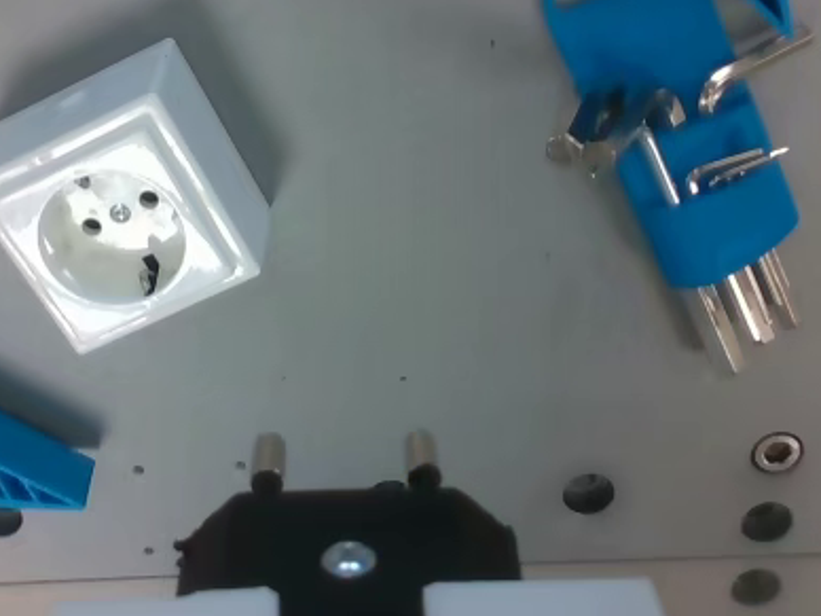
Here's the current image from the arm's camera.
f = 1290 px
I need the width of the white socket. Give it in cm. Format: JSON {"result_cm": 7.1}
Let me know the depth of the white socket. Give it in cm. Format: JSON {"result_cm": 36.3}
